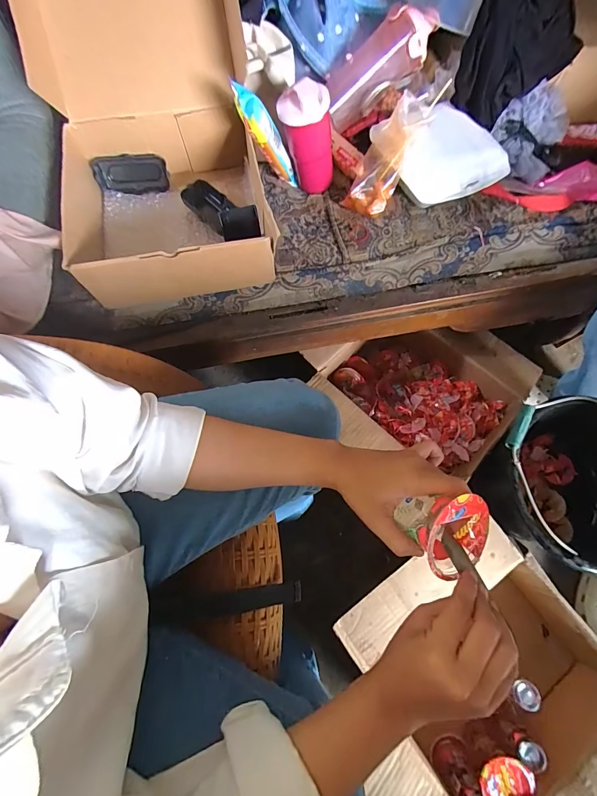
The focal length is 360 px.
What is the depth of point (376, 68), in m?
0.575
